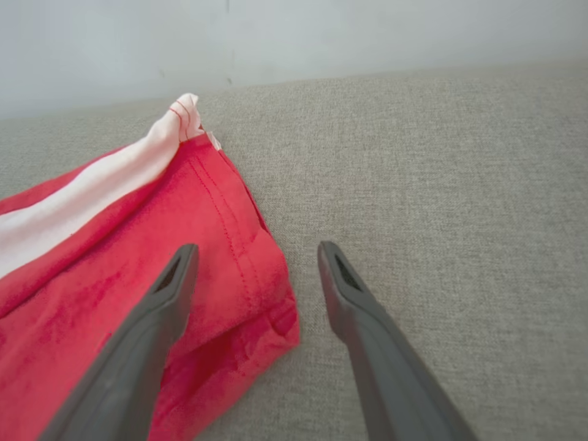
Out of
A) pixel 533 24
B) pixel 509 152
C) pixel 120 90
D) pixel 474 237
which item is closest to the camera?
pixel 474 237

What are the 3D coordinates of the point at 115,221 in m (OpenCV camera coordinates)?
(-0.099, 0.001, 0.158)

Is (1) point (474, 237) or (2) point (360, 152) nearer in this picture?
(1) point (474, 237)

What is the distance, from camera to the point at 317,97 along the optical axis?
0.23 meters

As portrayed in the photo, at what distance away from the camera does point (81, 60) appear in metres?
0.37

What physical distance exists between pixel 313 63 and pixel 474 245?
0.30m

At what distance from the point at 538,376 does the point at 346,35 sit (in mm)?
344

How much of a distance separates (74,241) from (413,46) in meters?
0.38

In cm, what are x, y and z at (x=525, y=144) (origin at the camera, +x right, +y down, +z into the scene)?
(13.6, -4.5, 18.7)

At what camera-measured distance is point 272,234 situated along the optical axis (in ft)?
0.54

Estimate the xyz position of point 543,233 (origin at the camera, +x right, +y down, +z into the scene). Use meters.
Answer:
(0.120, 0.006, 0.153)

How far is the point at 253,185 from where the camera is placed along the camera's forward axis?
18.4 centimetres

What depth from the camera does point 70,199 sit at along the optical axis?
0.490 ft

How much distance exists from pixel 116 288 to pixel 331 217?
11.2cm

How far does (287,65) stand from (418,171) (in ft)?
0.86

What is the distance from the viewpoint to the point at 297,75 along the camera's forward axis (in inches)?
14.90

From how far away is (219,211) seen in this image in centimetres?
15.7

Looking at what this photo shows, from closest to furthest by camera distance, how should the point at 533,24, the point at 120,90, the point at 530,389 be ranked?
the point at 530,389, the point at 533,24, the point at 120,90

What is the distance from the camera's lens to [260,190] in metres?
0.18

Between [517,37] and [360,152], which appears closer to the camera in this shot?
[360,152]

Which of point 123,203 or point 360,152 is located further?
point 360,152

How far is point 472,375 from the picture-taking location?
4.81 inches

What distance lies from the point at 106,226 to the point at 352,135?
161mm
